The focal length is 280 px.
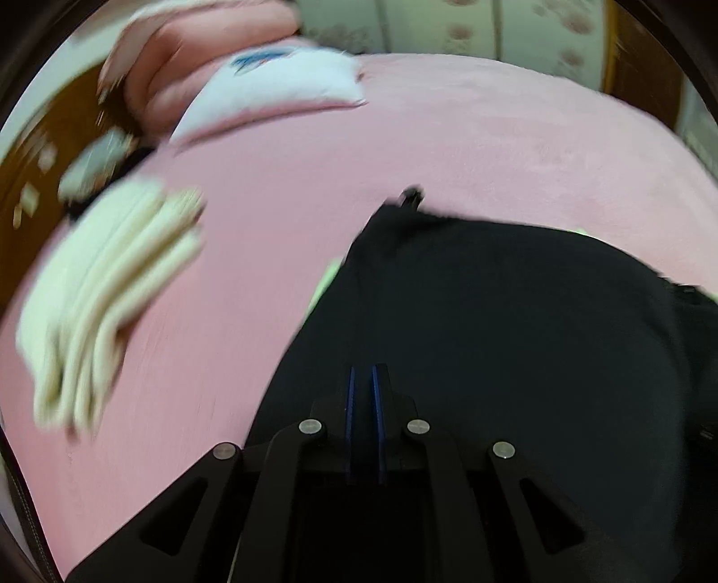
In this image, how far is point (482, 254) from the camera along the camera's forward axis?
15.6cm

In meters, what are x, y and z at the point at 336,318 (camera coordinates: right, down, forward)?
(-0.009, 0.006, 0.148)

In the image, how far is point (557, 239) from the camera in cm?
15.3

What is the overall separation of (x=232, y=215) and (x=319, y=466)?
0.894 feet

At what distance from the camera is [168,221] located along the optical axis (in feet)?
0.652

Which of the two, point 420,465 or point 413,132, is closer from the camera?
point 420,465

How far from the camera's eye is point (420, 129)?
1.015ft

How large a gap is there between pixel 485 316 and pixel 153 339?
9.85 inches

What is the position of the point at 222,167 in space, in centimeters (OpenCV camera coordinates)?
(-19.9, -21.1, 34.8)

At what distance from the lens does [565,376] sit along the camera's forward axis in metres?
0.106

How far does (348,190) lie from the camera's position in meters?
0.251

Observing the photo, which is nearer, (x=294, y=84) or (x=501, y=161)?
(x=501, y=161)

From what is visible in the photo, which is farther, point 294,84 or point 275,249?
point 294,84

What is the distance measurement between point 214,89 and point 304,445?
69.0 cm

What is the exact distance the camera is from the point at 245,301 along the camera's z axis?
19.8 centimetres

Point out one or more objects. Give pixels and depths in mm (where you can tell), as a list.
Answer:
- white pillow (278, 99): 419 mm
- wooden headboard (32, 171)
- large black garment (516, 323): 127 mm
- pink bed (314, 189): 262 mm
- pink quilt (189, 50)
- folded cream knit (103, 292)

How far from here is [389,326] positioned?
0.454 ft

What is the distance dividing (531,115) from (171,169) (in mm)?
684
